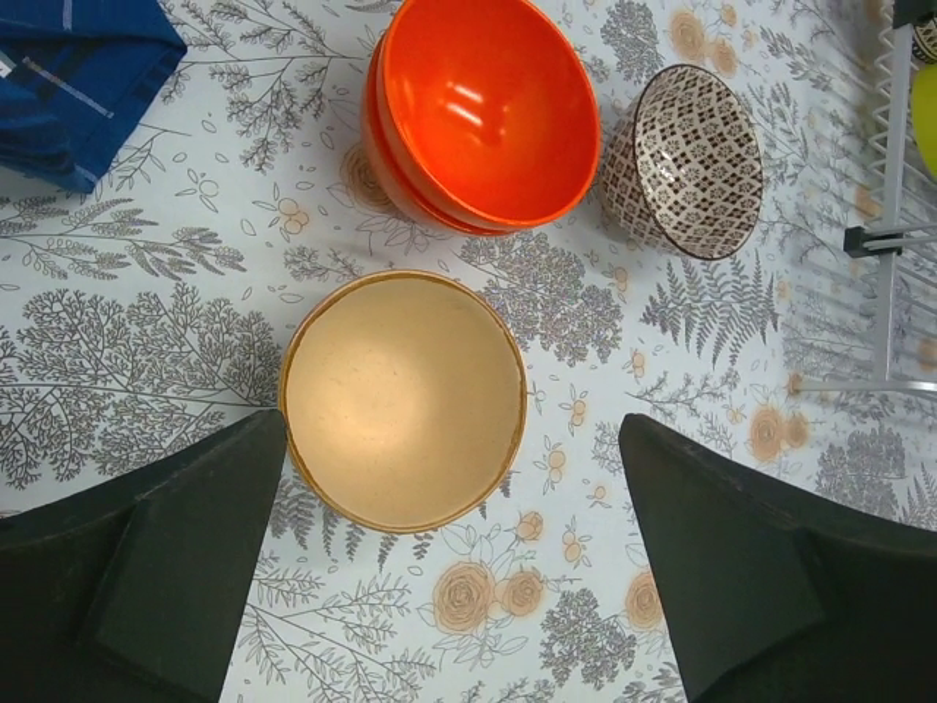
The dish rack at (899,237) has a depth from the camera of forty-three centimetres.
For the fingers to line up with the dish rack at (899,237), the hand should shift thirty-three centimetres right.
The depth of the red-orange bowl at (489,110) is twenty-eight centimetres.
